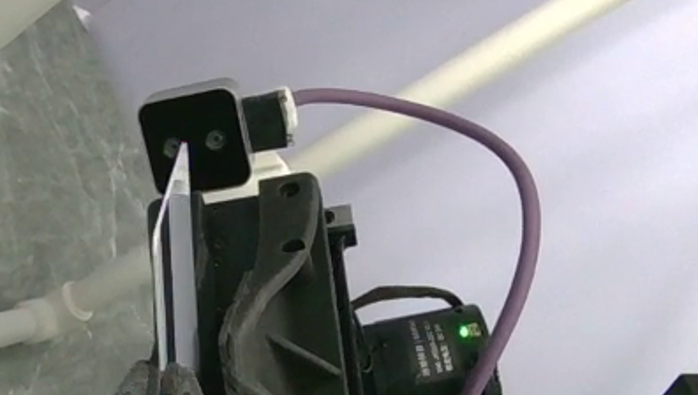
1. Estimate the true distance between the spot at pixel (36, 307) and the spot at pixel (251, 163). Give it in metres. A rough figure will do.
0.32 metres
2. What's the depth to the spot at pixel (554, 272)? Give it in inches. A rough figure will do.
34 inches
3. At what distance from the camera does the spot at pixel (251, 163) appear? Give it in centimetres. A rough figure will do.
31 centimetres
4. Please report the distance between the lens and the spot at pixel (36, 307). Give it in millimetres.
548 millimetres
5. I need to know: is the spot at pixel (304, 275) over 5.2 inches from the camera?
yes
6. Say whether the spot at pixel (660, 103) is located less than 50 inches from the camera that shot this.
yes
